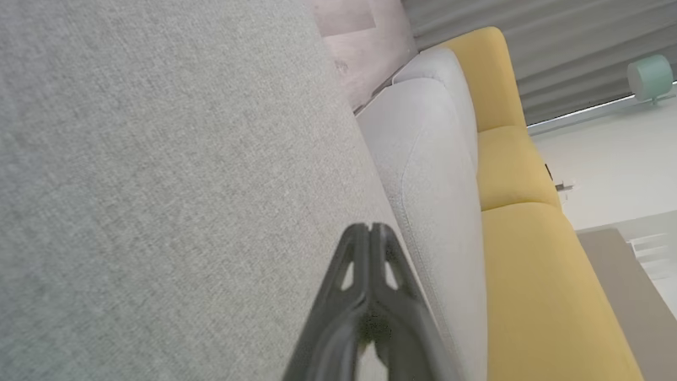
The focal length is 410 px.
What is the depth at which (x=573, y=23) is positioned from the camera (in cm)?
310.4

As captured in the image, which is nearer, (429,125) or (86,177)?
(86,177)

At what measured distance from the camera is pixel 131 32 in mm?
164

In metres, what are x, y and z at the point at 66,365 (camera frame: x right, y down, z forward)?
(-0.074, 0.048, 0.112)

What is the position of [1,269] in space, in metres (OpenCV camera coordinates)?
(-0.085, 0.020, 0.106)

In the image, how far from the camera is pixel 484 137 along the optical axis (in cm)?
258.2

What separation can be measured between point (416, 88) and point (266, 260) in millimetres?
1214

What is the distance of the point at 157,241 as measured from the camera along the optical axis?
0.148 m

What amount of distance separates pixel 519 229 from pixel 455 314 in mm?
901

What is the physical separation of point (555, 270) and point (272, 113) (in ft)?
3.993

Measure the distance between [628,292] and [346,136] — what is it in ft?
5.050

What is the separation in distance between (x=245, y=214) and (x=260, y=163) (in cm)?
3.3

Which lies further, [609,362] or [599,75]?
[599,75]

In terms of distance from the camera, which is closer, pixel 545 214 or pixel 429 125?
pixel 429 125

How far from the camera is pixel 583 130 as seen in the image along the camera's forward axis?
2.948 meters

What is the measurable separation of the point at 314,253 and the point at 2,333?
0.156 metres

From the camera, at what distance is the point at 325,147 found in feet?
0.989

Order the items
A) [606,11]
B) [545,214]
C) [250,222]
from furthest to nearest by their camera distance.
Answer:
[606,11], [545,214], [250,222]

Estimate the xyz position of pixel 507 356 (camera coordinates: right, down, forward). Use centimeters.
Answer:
(41.2, 40.6, 96.5)

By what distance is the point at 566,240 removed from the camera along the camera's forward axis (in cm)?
136.1

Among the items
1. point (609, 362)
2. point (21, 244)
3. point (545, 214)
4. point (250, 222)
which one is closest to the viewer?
point (21, 244)

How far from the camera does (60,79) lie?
13.3cm

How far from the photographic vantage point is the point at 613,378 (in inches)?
32.43
